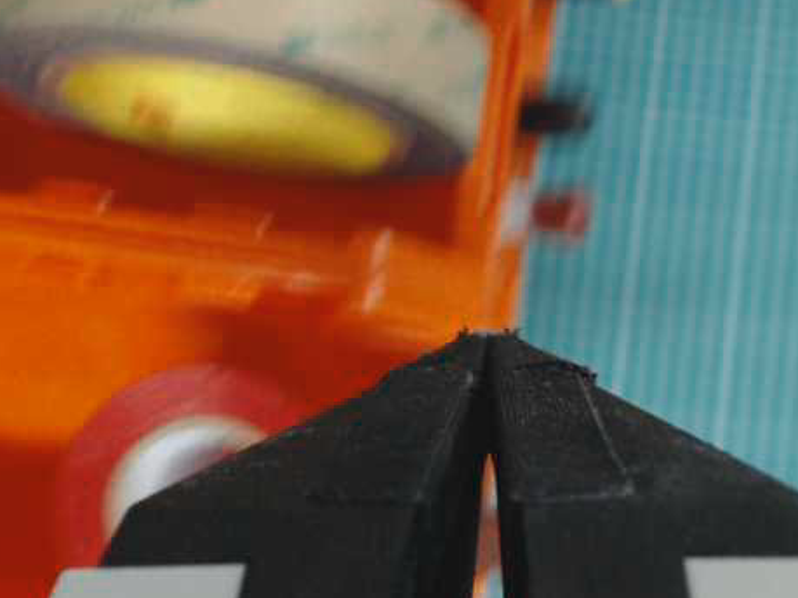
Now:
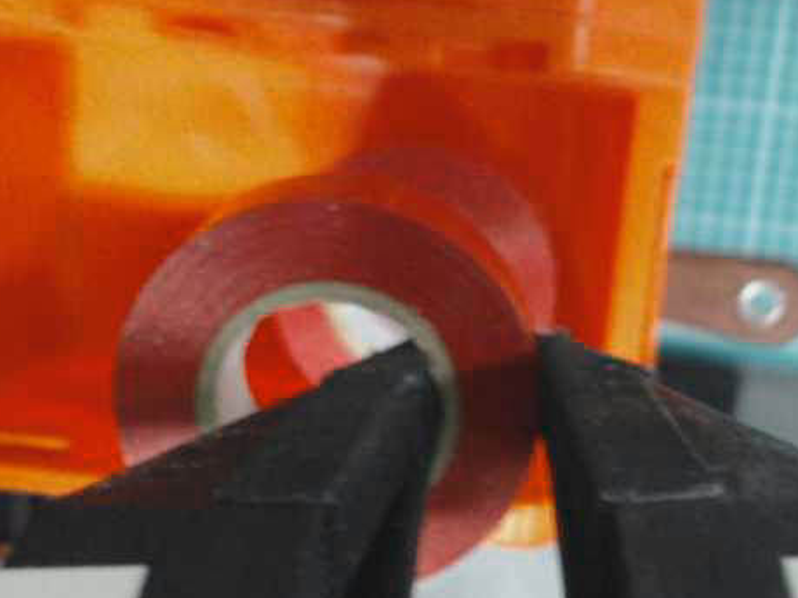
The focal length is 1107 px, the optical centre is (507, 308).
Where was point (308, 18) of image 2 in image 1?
[144, 261]
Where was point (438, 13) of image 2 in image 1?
[255, 260]
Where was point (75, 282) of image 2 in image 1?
out of view
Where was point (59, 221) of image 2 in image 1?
out of view
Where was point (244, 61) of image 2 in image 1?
[104, 321]
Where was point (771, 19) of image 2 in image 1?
[612, 336]
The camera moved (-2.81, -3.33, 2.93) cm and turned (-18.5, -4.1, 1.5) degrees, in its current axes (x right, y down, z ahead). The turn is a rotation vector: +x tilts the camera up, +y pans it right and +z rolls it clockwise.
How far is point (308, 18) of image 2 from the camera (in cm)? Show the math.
In image 1: (144, 261)
Lens distortion: small
Without the rotation = (144, 261) rotated by (18.5, 4.1, -1.5) degrees = (203, -101)
Disparity in y = -101 − 18 = -119 px
Pixels from centre = -101 − 308 = -409 px
Depth = (focal length × move down − pixels from centre × move ahead) / disparity = (1107 × (-3.33) − (-409) × 2.93) / (-119) = (-3686.31 − (-1198.37)) / (-119) = -2487.94 / (-119) = 20.9 cm
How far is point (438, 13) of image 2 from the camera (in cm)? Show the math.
In image 1: (255, 260)
Lens distortion: small
Without the rotation = (255, 260) rotated by (18.5, 4.1, -1.5) degrees = (317, -107)
Disparity in x = 317 − 438 = -121 px
Pixels from centre = 317 − 507 = -190 px
Depth = (focal length × move right − pixels from centre × move ahead) / disparity = (1107 × (-2.81) − (-190) × 2.93) / (-121) = (-3110.67 − (-556.7)) / (-121) = -2553.97 / (-121) = 21.1 cm
